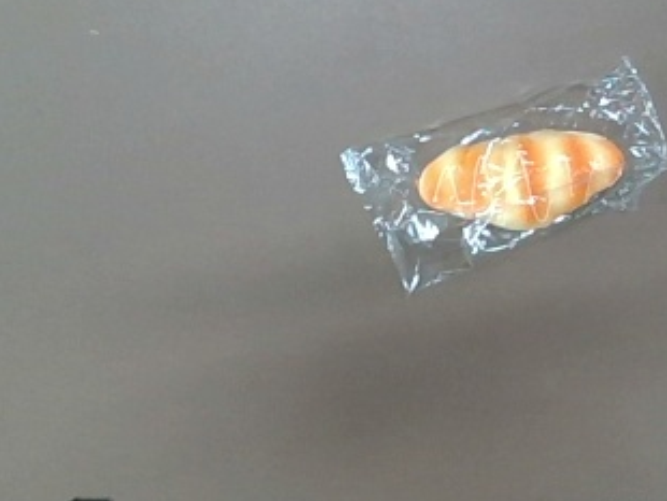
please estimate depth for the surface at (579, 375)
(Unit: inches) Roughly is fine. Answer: Around 22 in.
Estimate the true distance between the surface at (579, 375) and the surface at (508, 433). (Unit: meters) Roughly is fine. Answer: Around 0.06 m.
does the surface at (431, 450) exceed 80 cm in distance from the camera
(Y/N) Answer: N.
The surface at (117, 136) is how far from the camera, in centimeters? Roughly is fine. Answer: Around 57 cm.
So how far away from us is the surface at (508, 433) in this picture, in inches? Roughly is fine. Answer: Around 23 in.
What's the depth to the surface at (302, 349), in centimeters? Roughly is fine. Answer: Around 59 cm.
